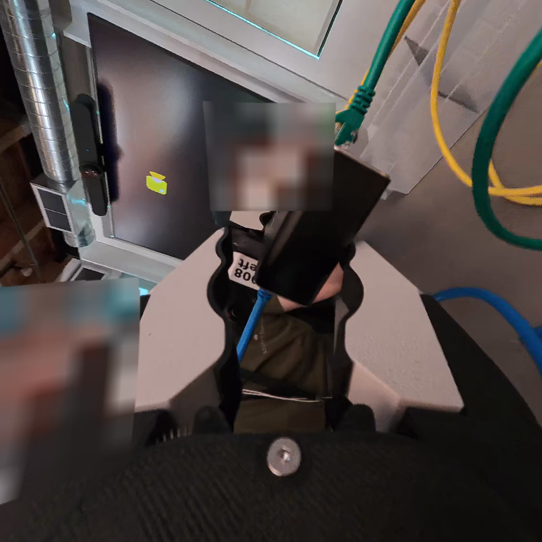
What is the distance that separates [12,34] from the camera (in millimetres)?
2105

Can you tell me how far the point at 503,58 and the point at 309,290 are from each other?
1.142 feet

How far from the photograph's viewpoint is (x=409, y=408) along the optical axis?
0.062 meters

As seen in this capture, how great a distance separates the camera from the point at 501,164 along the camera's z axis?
0.881 ft

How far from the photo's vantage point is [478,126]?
316 millimetres

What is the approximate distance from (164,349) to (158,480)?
3.2 centimetres

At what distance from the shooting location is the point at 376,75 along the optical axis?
11.4 cm

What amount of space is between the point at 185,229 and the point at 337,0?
2170 mm

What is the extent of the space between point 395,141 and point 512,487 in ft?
1.252

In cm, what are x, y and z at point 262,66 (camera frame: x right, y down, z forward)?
(-6.0, -182.9, 248.1)

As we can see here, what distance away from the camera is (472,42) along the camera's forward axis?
0.260 m

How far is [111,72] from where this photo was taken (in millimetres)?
1469

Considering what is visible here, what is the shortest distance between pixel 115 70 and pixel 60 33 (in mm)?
1731

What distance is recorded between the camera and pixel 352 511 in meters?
0.046

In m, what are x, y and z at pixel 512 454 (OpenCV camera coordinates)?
(0.045, 0.034, 0.053)

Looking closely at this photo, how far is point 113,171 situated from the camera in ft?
6.466

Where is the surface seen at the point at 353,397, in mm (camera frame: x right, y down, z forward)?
(21, 31, 74)
